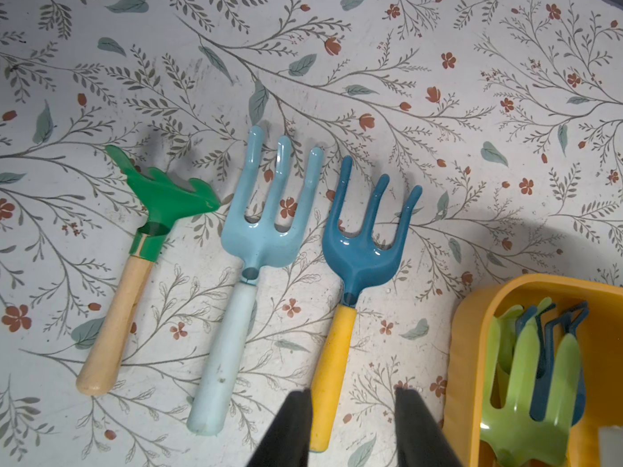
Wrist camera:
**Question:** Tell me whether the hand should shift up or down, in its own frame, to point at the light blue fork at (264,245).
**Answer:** down

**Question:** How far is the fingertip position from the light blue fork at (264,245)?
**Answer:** 16.6 cm

